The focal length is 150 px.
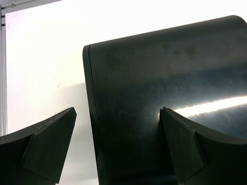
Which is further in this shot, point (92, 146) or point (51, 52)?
point (51, 52)

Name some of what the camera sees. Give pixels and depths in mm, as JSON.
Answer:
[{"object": "black boxy cabinet", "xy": [154, 77], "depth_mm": 162}]

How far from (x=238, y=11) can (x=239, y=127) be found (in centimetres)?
35.5

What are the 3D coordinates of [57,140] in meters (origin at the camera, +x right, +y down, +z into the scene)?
(-0.050, 0.036, 0.111)

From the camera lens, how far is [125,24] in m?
0.386

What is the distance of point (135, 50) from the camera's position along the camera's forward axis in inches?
6.75

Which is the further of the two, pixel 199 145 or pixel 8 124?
pixel 8 124

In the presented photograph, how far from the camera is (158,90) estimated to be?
0.520ft

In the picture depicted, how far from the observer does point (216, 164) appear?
6.3cm

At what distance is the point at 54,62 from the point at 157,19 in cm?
28.4

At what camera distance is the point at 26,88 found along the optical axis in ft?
1.222

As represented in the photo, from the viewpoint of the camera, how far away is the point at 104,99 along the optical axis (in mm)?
163

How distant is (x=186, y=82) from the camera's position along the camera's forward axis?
15.7 cm

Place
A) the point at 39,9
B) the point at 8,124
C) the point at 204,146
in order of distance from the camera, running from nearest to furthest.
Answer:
the point at 204,146 < the point at 8,124 < the point at 39,9

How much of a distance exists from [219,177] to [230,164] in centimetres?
1.3

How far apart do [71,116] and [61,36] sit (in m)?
0.330

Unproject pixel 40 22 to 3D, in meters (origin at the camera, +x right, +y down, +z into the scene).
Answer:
(-0.233, -0.195, 0.414)

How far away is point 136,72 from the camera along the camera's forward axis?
16.5cm
